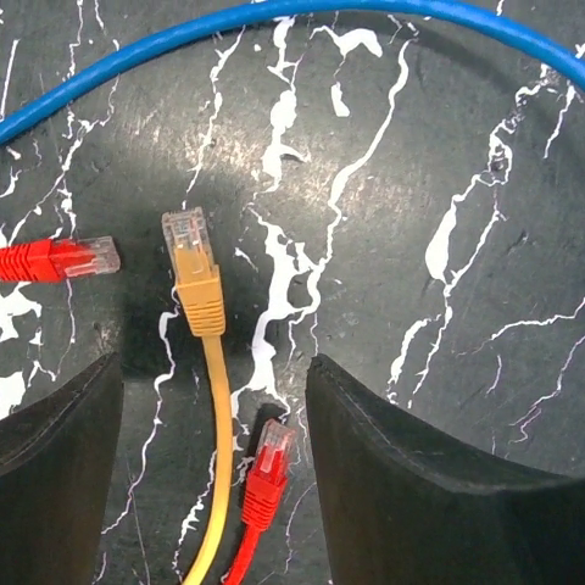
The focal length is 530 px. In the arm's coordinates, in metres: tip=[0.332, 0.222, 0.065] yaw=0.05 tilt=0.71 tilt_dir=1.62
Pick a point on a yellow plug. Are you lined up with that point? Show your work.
Yellow plug: at (193, 263)
Where the gripper would land, going straight down: (194, 341)
Error right in the image ≈ -0.001 m
Error up in the image ≈ 0.026 m
Image right, in the arm's axes = (cos(yaw), sin(yaw)) = (cos(0.05), sin(0.05)) = (0.999, 0.050)
Image up, in the arm's axes = (-sin(yaw), cos(yaw)) = (-0.050, 0.999)
Move = error right × image right + error up × image up = -0.001 × (0.999, 0.050) + 0.026 × (-0.050, 0.999) = (-0.002, 0.026) m
New position = tip + move = (0.332, 0.222) + (-0.002, 0.026) = (0.330, 0.248) m
Length of the move = √((-0.002)² + 0.026²) = 0.026 m
Lined up (within 0.02 m)? 0.026 ≥ 0.02, so no
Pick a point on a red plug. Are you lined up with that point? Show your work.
Red plug: at (55, 258)
Where the gripper would land, going straight down: (194, 341)
Error right in the image ≈ -0.047 m
Error up in the image ≈ 0.025 m
Image right, in the arm's axes = (cos(yaw), sin(yaw)) = (cos(0.05), sin(0.05)) = (0.999, 0.050)
Image up, in the arm's axes = (-sin(yaw), cos(yaw)) = (-0.050, 0.999)
Move = error right × image right + error up × image up = -0.047 × (0.999, 0.050) + 0.025 × (-0.050, 0.999) = (-0.048, 0.023) m
New position = tip + move = (0.332, 0.222) + (-0.048, 0.023) = (0.284, 0.245) m
Length of the move = √((-0.048)² + 0.023²) = 0.053 m
Lined up (within 0.02 m)? 0.053 ≥ 0.02, so no
